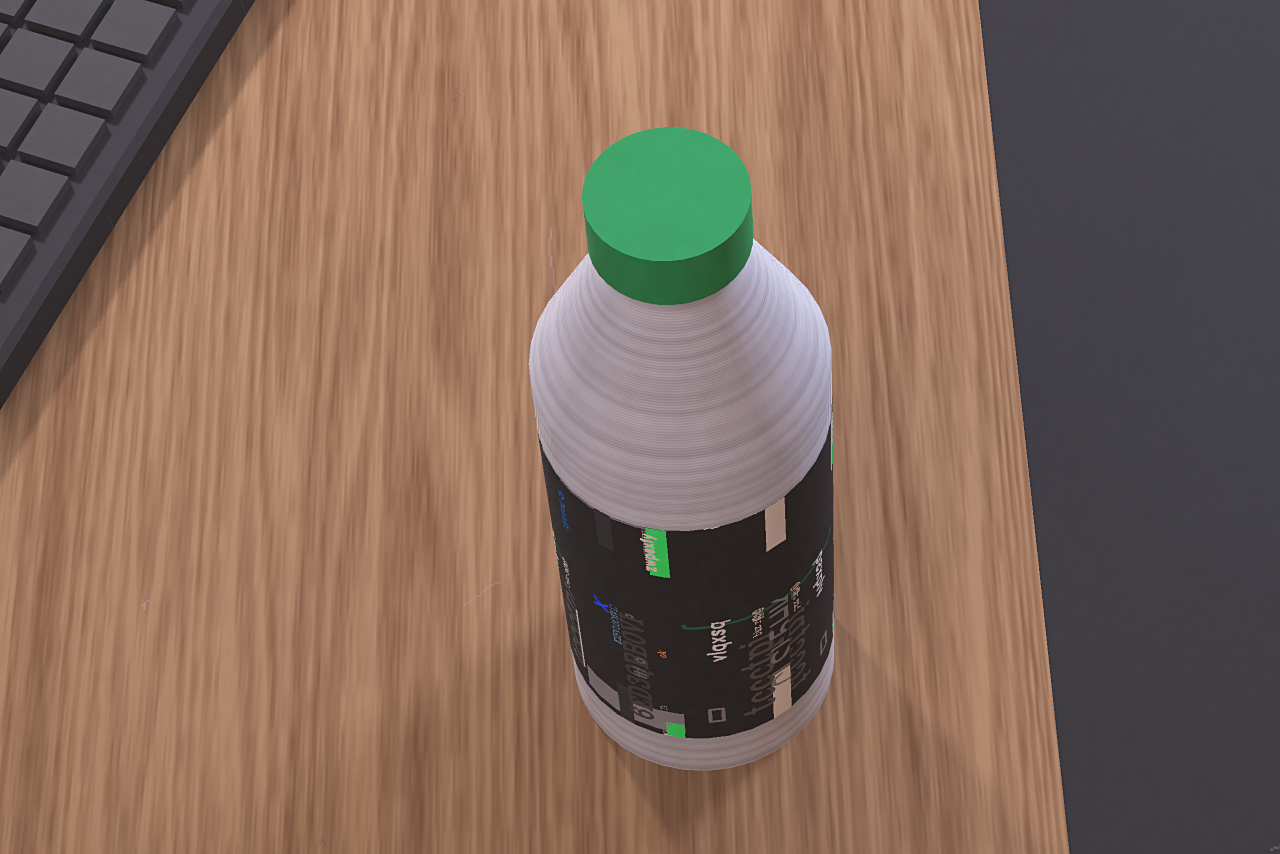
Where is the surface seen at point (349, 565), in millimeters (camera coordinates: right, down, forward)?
(-66, 32, 695)

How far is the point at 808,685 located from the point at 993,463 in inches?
3.19

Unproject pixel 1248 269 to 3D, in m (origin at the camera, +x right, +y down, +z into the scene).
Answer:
(0.145, -0.037, 0.727)

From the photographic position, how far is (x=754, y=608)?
0.609m

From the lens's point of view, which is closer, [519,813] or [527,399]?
[519,813]

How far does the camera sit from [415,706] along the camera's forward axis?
2.212ft

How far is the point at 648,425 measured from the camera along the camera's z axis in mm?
560

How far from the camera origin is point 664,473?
0.565m

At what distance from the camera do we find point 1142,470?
69.8 centimetres

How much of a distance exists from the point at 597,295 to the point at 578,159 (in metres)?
0.207

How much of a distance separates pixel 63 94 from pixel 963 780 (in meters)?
0.283

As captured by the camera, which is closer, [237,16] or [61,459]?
[61,459]

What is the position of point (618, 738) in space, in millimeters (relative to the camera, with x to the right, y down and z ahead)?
(-5, 68, 664)

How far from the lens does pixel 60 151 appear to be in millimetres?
746

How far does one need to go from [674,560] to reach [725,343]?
5.5 centimetres

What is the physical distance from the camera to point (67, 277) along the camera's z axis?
735mm

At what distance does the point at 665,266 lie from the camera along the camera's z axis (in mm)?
533

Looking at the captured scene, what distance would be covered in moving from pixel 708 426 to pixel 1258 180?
0.236 meters

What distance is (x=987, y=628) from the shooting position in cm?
67.7

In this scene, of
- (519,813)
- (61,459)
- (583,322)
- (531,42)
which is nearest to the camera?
(583,322)

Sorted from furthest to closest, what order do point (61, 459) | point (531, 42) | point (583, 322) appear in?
point (531, 42), point (61, 459), point (583, 322)

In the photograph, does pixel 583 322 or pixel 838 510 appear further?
pixel 838 510

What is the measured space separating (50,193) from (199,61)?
0.056 metres
